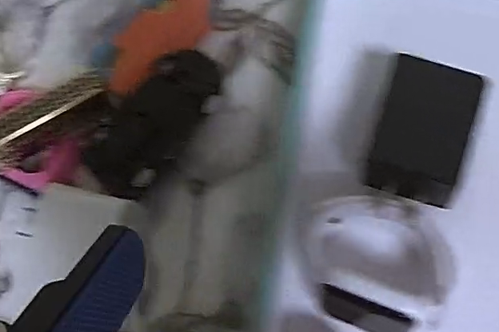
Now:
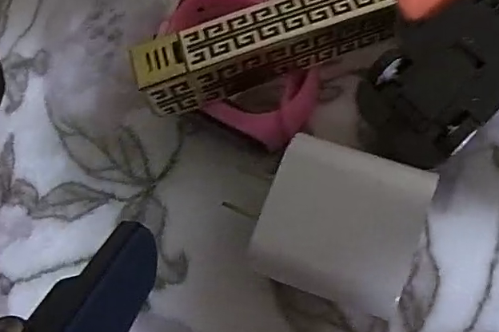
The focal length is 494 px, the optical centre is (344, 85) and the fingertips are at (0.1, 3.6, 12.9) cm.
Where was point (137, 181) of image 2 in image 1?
out of view
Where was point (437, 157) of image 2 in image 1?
[135, 192]
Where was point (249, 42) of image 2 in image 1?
[19, 128]
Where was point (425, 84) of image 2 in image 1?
[119, 142]
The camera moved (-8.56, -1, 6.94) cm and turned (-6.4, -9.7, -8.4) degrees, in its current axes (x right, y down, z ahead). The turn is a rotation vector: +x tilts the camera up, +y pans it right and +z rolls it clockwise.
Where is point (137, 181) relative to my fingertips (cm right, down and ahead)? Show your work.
Same point in image 1: out of view, so can't triangulate
Depth: about 16.0 cm
Right of the camera: about -7.2 cm
Down from the camera: about 3.4 cm
From the fingertips = (right, down, depth) - fingertips = (-7.2, 3.4, 16.0) - (0.1, 3.6, 12.9) = (-7.3, -0.2, 3.1) cm
Would the fingertips close on that exact spot? no
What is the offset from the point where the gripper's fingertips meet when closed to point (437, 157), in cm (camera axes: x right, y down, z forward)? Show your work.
Same point in image 1: (135, 192)
Lens distortion: too large to triangulate
Depth: about 13.2 cm
Right of the camera = (x - centre x) * depth / focal length = (437 - 344) * 13.2 / 494 = 2.5 cm
Down from the camera = (y - centre y) * depth / focal length = (157 - 85) * 13.2 / 494 = 1.9 cm
From the fingertips = (right, down, depth) - fingertips = (2.5, 1.9, 13.2) - (0.1, 3.6, 12.9) = (2.4, -1.7, 0.3) cm
Would the fingertips close on that exact spot? maybe
